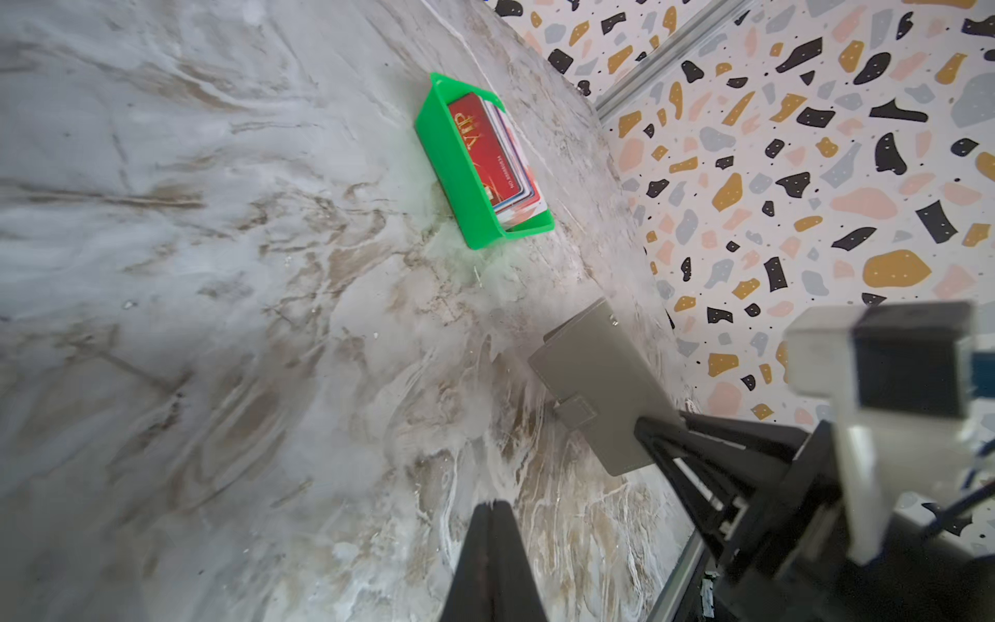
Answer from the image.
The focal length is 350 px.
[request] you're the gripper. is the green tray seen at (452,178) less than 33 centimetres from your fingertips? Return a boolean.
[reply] True
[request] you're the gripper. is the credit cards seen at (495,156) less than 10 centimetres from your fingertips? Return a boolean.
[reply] False
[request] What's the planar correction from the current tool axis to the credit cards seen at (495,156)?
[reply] Right: 0.7 centimetres, up: 7.6 centimetres
